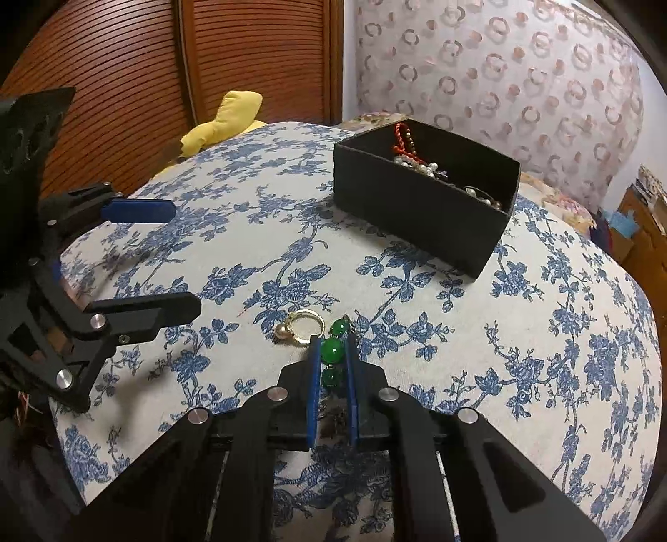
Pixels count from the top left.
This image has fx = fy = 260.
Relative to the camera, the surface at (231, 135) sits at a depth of 528mm.
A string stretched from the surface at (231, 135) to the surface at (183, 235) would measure 480mm.
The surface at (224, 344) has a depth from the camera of 133mm.
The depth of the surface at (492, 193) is 210mm.
